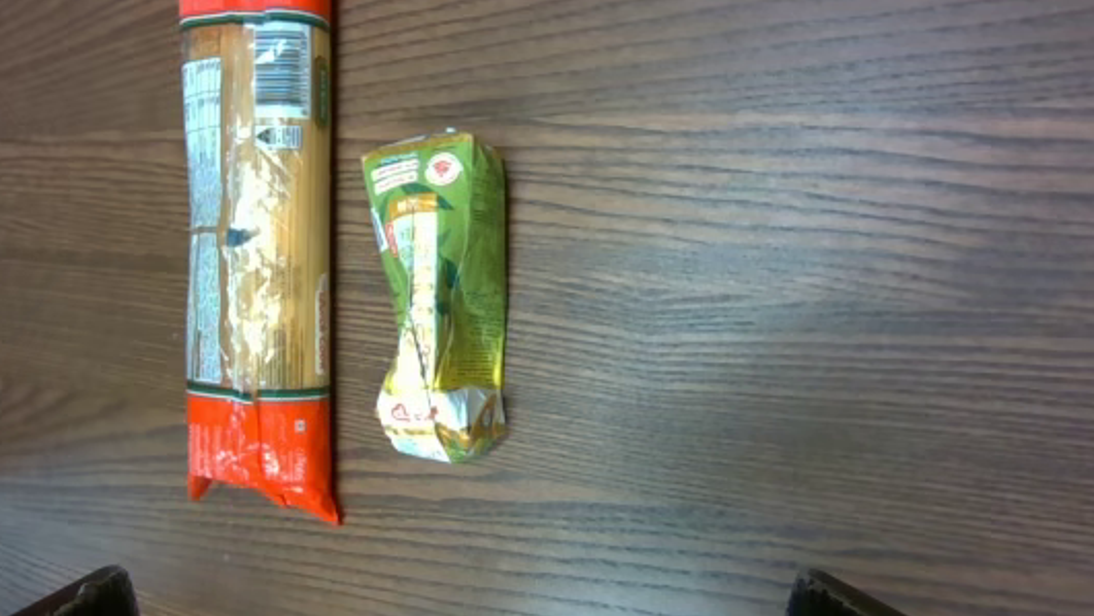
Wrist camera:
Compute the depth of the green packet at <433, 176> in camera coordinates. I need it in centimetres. About 27.4 cm
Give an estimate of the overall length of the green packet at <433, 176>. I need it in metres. About 0.137 m
